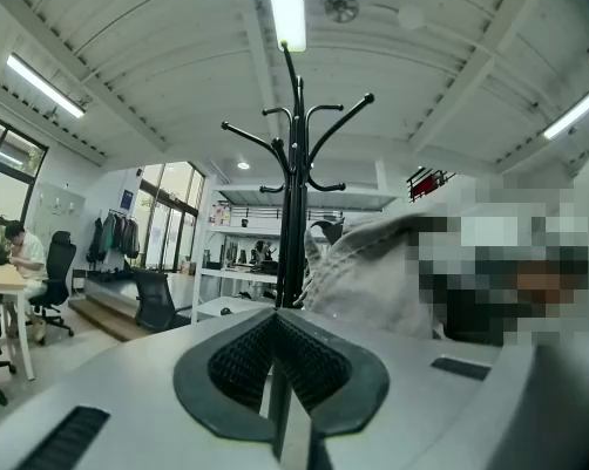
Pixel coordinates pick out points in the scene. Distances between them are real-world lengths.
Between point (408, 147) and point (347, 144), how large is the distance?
2.976 feet

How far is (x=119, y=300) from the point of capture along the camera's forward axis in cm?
188.0

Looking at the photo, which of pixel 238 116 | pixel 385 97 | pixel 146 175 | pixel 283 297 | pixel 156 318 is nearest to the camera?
pixel 283 297

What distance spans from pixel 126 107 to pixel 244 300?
2.84 metres

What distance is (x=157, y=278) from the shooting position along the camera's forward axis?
129.7cm

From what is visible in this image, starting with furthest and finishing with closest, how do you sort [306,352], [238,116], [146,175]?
[146,175], [238,116], [306,352]

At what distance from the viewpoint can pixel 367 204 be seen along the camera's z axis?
186.1 cm

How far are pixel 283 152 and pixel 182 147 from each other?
2.81 meters

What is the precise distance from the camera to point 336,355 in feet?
0.22

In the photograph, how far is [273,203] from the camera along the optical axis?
2.02m

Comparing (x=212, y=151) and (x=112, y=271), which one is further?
(x=112, y=271)

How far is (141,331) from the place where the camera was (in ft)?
4.87

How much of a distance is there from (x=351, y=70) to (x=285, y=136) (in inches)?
46.20

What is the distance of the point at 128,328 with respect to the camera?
55.89 inches

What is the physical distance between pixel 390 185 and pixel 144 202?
4865mm

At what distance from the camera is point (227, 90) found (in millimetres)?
1422

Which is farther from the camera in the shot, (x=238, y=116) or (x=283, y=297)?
(x=238, y=116)

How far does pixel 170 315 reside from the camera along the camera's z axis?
1254 millimetres

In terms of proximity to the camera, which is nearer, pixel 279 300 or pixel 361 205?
pixel 279 300

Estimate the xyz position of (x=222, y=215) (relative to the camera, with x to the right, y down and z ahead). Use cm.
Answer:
(-67.7, -18.7, 156.9)

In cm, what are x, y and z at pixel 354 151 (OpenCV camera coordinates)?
(81.0, -107.6, 215.4)

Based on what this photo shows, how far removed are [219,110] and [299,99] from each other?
6.213ft

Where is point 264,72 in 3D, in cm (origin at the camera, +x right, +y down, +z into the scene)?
(-20.8, -135.5, 112.4)
